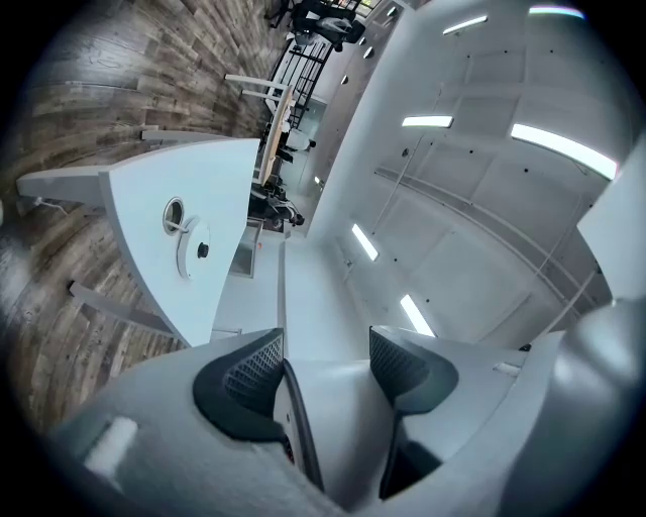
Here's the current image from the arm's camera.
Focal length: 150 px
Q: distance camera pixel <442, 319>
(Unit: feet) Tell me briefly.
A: 5.6 ft.
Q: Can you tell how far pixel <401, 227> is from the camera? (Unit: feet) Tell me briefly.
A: 9.0 ft, roughly.
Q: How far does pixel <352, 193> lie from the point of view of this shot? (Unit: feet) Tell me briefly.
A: Looks like 12.8 ft.
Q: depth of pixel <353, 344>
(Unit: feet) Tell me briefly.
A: Maybe 8.1 ft.
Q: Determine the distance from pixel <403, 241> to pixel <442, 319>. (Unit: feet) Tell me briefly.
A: Best guess: 4.9 ft.
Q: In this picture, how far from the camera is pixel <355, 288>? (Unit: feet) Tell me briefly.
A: Its depth is about 10.8 ft.
